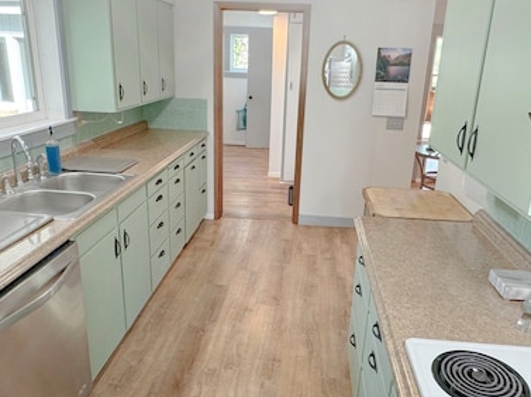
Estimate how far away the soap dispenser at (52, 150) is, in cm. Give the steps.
Endpoints: (50, 125), (55, 174)
Actual size ≈ 30.7 cm
Size in pixels = √((55 − 50)² + (174 − 125)²) = 49 px
Focal length ≈ 430 px
Depth = focal length × actual size / size in pixels = 430 × 30.7 / 49 = 269.4 cm
